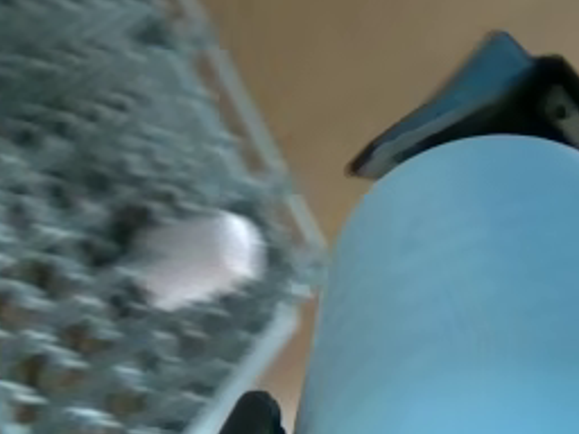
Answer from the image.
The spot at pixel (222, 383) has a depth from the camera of 69.7 cm.
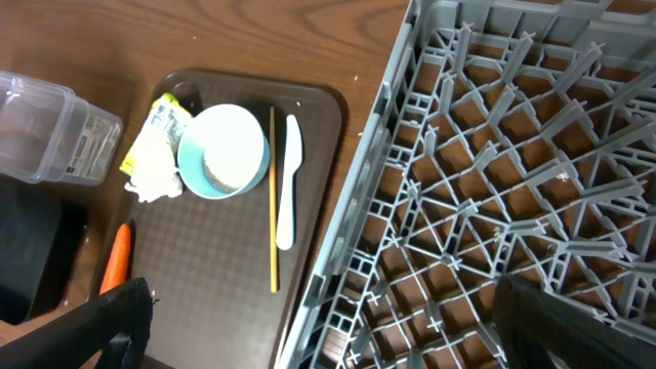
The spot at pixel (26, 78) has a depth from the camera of 46.7 cm.
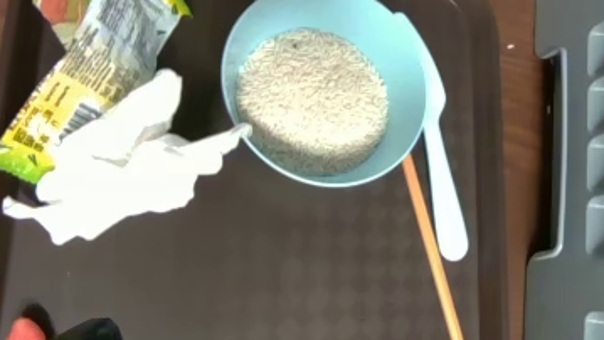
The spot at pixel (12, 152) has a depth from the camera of 27.8 cm.
